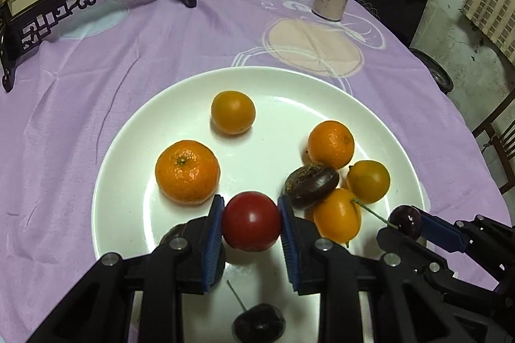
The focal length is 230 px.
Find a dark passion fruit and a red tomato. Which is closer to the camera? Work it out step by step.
Dark passion fruit: pixel (310, 182), depth ≈ 14.7 cm
Red tomato: pixel (251, 225), depth ≈ 10.0 cm
Compare the depths: 10.0 < 14.7
Closer to the camera: red tomato
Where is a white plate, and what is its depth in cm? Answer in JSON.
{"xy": [130, 144], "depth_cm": 15.8}
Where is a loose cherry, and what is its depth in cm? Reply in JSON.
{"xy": [258, 324], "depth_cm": 10.0}
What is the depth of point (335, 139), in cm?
16.7
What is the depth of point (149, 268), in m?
0.063
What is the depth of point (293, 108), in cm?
22.0
